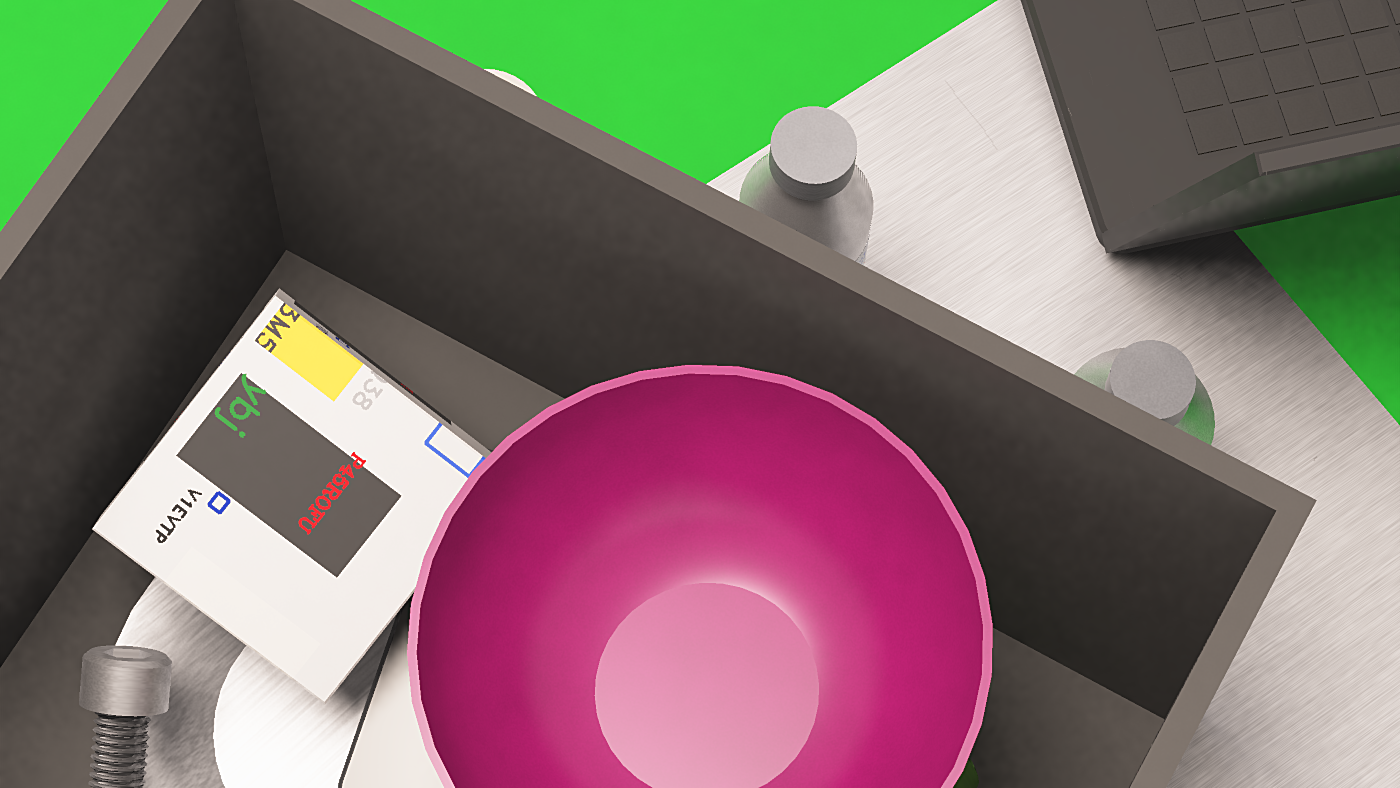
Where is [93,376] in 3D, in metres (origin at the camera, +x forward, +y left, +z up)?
(1.138, 0.212, 0.006)

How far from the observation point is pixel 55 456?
114.2 centimetres

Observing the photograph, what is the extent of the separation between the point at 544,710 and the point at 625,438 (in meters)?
0.093

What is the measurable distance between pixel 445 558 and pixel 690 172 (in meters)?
0.297

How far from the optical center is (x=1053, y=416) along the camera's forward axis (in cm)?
102.8

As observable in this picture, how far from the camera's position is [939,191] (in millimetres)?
1287

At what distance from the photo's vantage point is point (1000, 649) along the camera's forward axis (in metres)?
1.210

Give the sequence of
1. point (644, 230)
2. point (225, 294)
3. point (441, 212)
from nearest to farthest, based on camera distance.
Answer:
point (644, 230) < point (441, 212) < point (225, 294)

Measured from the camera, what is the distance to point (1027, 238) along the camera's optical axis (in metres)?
1.280

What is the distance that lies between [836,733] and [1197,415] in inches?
7.39

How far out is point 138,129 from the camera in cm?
106.5

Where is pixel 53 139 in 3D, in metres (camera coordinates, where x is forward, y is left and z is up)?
(1.286, 0.255, 0.100)

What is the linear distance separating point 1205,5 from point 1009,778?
331 millimetres

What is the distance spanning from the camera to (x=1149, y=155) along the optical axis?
1282mm

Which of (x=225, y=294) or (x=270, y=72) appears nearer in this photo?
(x=270, y=72)

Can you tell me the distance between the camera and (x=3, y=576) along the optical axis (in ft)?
3.783

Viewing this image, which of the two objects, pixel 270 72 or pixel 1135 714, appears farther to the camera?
pixel 1135 714
